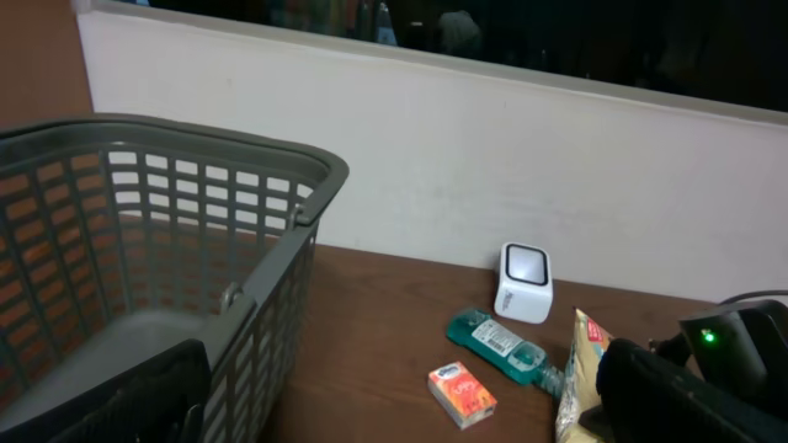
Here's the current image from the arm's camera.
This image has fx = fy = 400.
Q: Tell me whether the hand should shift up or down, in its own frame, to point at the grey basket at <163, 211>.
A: Down.
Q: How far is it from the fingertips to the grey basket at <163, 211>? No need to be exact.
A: Around 44 centimeters.
